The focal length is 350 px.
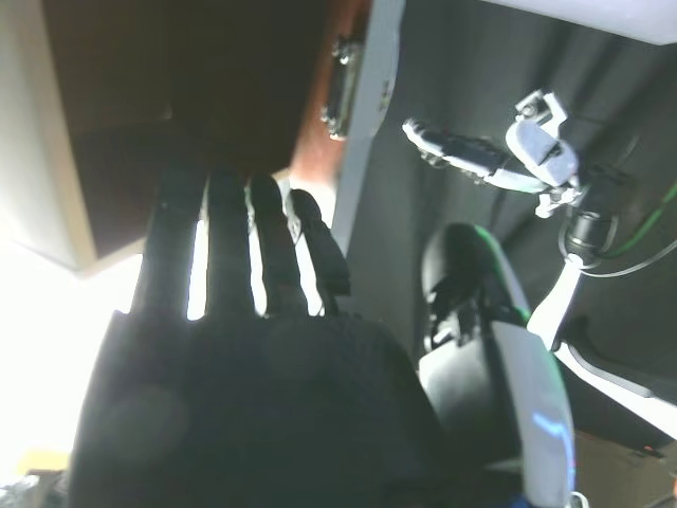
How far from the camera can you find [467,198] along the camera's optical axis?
913 millimetres

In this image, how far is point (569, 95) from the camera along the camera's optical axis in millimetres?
727

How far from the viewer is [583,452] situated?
112.9cm

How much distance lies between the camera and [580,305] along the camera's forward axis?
2.091 feet

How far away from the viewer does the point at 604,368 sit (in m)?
0.546

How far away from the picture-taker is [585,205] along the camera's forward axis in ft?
1.545

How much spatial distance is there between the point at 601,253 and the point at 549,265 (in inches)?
16.68

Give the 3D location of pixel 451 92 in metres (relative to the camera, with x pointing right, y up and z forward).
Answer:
(0.233, 0.429, 0.803)

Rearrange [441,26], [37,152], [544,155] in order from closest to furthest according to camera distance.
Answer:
[37,152]
[544,155]
[441,26]

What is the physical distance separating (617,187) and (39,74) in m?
0.580

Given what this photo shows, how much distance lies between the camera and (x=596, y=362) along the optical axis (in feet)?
1.864

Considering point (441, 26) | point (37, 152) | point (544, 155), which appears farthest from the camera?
point (441, 26)

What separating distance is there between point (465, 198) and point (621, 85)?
0.381 metres

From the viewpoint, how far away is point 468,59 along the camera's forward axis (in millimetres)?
759

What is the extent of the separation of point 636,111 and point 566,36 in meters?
0.213

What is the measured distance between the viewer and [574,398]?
3.590ft

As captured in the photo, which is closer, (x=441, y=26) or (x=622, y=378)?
(x=622, y=378)

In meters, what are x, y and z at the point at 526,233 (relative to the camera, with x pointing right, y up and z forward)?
(0.454, 0.118, 0.902)

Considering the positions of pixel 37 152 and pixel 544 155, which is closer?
pixel 37 152

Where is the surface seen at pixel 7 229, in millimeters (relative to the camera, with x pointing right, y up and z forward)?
(-212, 31, 211)

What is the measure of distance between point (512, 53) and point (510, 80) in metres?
0.052

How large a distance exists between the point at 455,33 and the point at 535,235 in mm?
507
